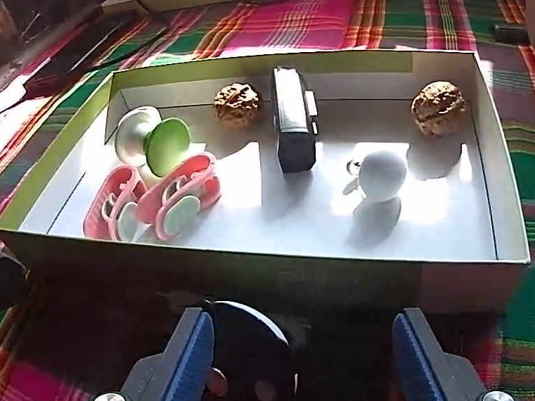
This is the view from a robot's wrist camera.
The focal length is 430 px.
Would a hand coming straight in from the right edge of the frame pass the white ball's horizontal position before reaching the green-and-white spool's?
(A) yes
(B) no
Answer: A
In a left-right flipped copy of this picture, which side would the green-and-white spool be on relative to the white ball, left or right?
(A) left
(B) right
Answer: B
